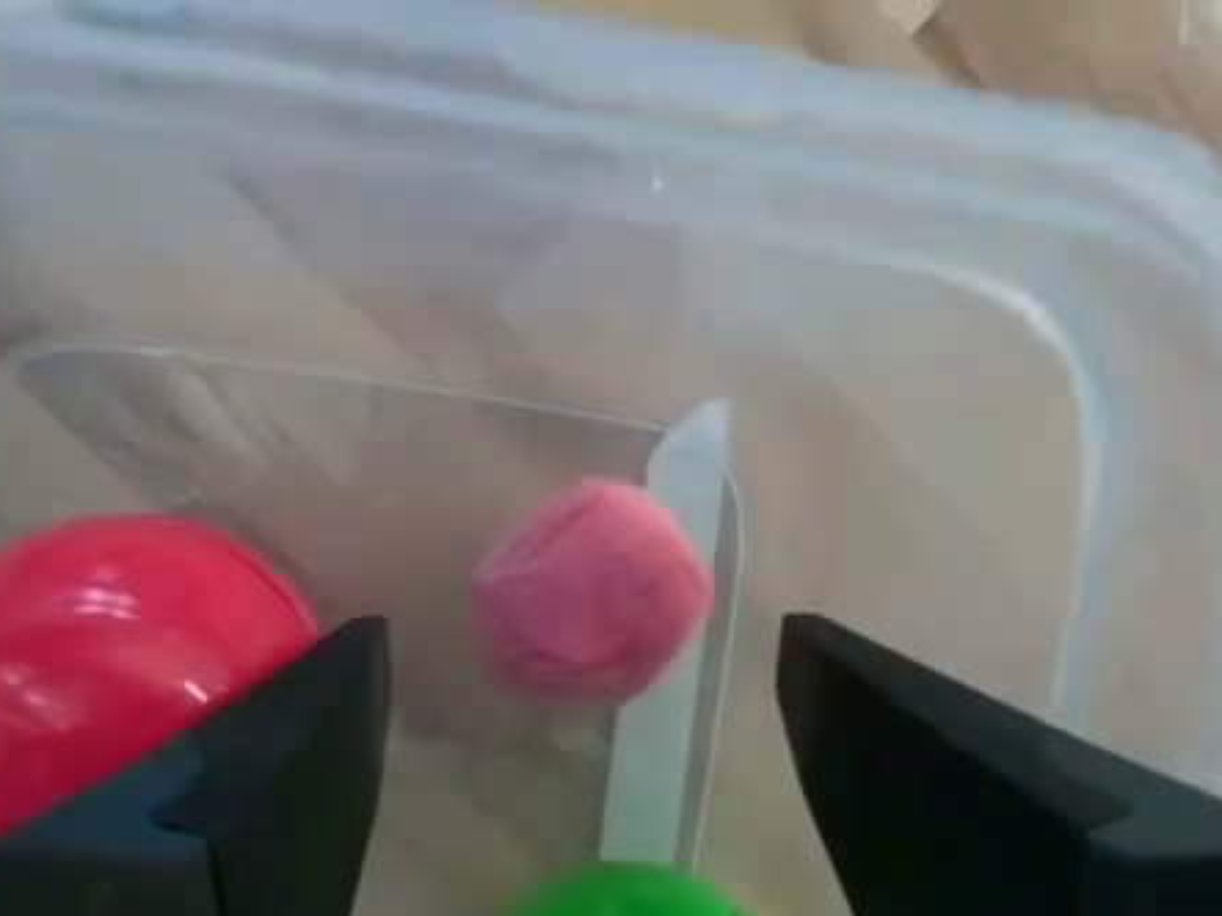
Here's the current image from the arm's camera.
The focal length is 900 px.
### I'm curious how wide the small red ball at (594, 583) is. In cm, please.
Close to 3.2 cm.

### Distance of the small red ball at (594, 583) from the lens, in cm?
11.7 cm.

